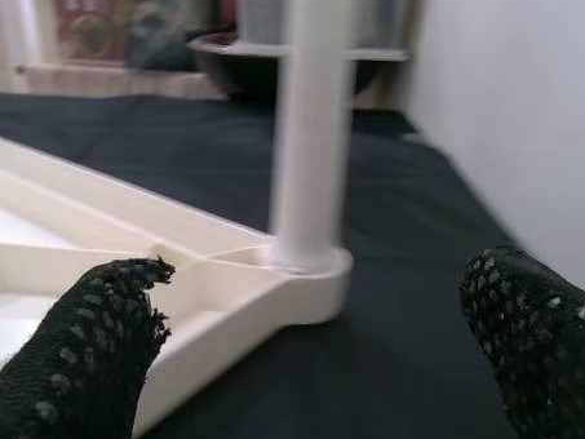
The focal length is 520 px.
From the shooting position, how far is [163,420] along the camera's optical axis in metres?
0.236

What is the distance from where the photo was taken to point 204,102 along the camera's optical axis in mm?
852

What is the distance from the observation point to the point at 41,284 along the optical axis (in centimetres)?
31.0

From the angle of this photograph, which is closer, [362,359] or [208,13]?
[362,359]

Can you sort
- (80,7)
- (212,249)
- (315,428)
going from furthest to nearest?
(80,7) > (212,249) > (315,428)

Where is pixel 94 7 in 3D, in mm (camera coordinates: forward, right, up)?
(1058, -401, 430)

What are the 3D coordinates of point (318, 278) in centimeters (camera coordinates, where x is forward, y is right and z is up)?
(30.2, 1.5, -3.4)

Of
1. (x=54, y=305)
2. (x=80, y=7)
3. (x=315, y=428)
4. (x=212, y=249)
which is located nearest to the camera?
(x=54, y=305)

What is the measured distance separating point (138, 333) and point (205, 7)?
1088mm

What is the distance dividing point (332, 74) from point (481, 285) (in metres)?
0.191

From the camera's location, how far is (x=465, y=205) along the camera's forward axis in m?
0.511

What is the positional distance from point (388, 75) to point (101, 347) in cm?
86.6

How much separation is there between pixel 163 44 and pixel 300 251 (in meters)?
0.900

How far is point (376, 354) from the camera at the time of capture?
292 millimetres

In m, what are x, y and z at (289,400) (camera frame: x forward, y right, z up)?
(0.256, -0.001, -0.090)

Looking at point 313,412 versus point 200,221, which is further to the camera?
point 200,221

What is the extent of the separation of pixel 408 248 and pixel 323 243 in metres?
0.136

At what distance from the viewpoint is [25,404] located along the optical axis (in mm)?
58

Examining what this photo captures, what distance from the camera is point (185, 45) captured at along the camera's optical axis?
107.6 centimetres

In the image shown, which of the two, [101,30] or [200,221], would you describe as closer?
[200,221]

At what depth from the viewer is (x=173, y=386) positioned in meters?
0.239

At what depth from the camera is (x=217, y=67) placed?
0.871 meters

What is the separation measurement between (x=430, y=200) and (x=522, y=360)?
446 millimetres
